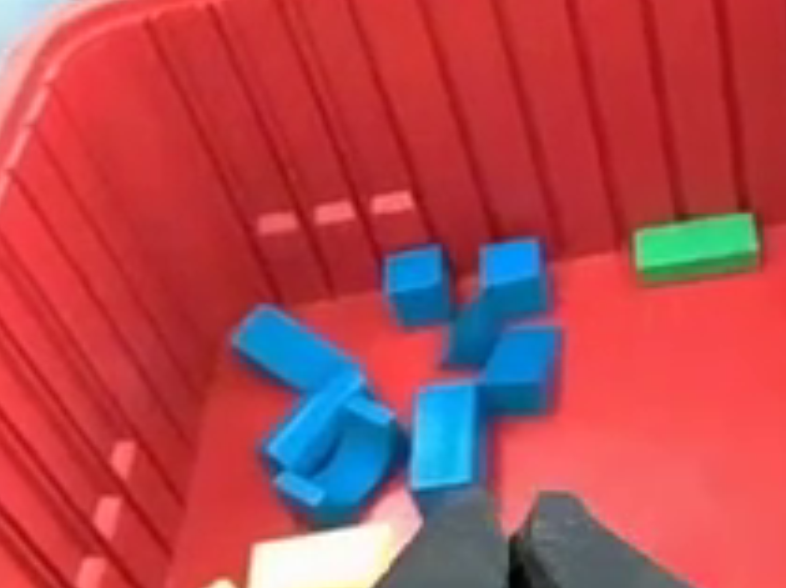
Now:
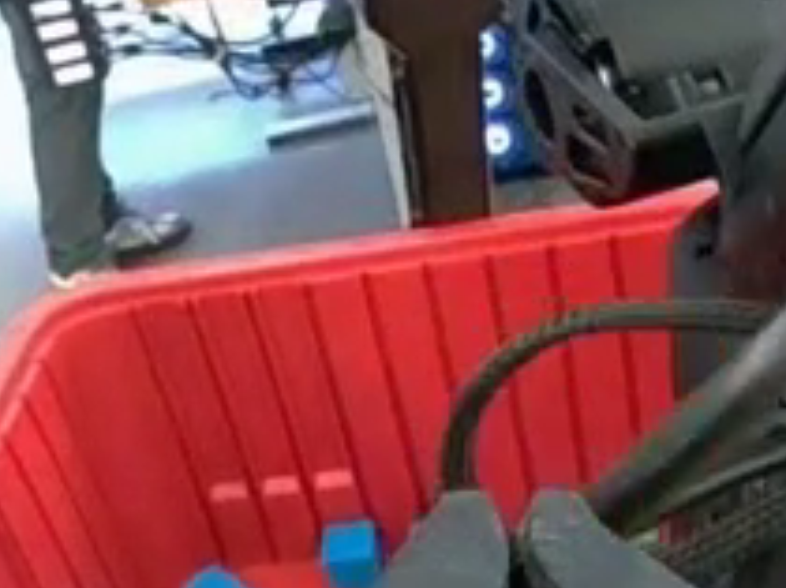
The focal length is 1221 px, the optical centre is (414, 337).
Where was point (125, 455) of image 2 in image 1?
[156, 188]
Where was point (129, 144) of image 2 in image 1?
out of view
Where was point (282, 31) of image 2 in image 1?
out of view
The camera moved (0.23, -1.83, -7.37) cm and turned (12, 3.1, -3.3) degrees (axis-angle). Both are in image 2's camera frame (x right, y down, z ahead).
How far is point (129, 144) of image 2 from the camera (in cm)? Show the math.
Same point in image 1: out of view, so can't triangulate
Estimated depth: about 345.7 cm
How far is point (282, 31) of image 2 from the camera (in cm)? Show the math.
Same point in image 1: out of view, so can't triangulate
Estimated depth: about 304.7 cm
